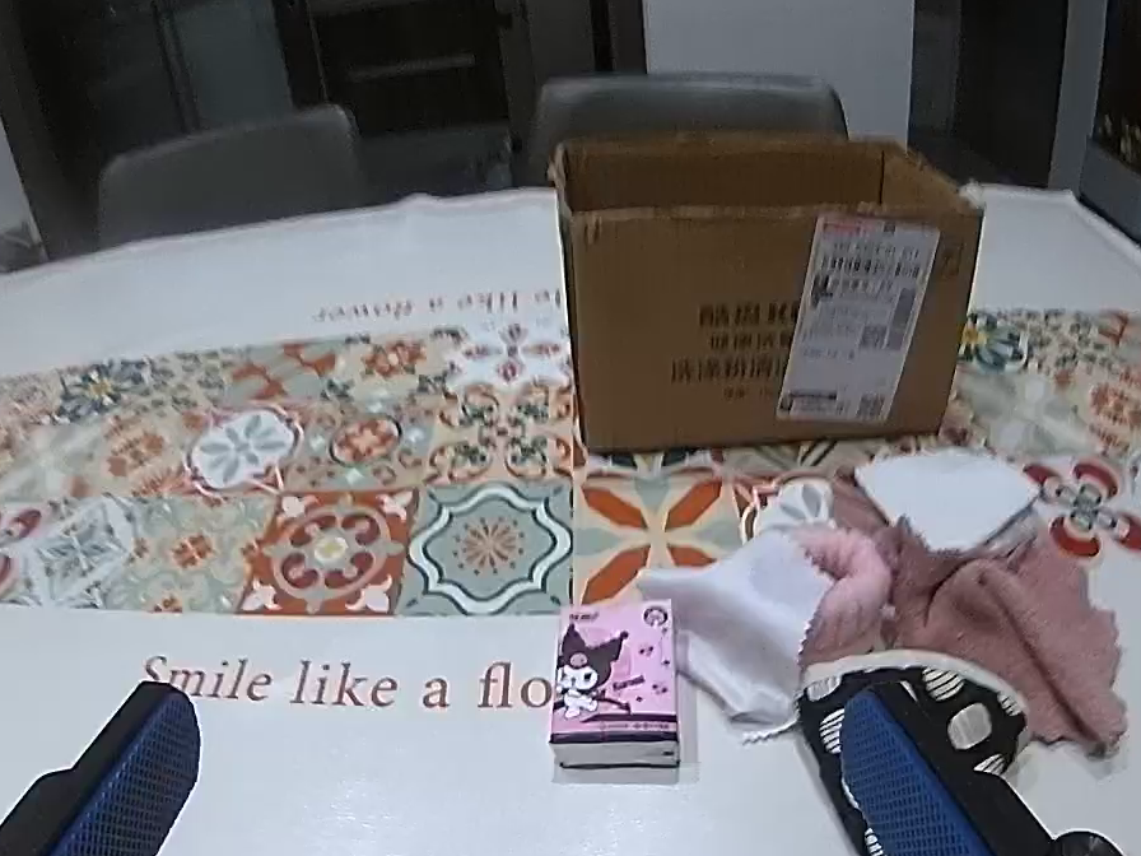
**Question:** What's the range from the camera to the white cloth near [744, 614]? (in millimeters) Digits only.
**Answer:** 313

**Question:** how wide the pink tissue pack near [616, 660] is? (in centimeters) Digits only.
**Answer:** 5.0

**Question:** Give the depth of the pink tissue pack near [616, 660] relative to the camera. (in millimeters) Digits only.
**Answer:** 323

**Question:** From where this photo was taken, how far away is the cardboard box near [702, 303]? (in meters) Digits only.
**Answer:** 0.396

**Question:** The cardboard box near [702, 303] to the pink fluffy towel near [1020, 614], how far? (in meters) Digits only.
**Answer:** 0.222

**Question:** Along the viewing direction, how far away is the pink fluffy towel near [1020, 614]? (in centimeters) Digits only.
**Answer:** 28.6

